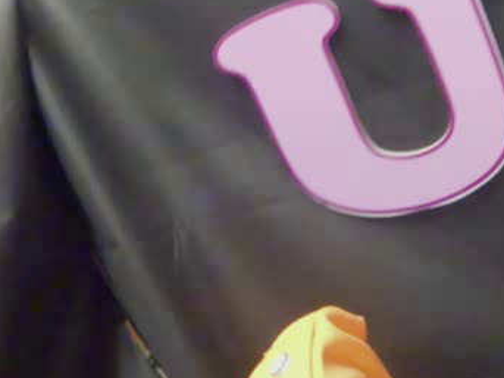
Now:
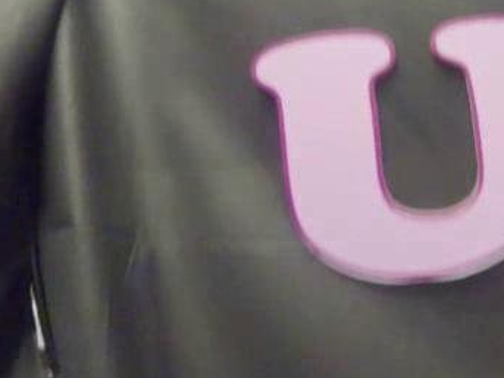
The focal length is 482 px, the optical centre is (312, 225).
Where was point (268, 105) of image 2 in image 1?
[240, 87]
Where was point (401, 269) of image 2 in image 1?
[402, 204]
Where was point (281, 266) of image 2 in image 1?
[299, 220]
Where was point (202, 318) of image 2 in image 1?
[252, 278]
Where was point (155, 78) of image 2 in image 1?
[138, 88]
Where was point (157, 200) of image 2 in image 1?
[183, 193]
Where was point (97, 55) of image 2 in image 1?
[78, 84]
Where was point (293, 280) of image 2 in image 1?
[314, 233]
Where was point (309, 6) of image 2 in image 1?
out of view
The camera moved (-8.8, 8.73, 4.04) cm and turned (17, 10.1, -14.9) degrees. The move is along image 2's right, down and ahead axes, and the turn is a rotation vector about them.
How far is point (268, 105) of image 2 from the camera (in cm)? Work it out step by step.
Match in image 1: (240, 87)
Lens distortion: too large to triangulate
Estimated depth ≈ 44.2 cm
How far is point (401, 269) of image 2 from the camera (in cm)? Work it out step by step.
Match in image 1: (402, 204)
Lens distortion: too large to triangulate
Estimated depth ≈ 42.3 cm
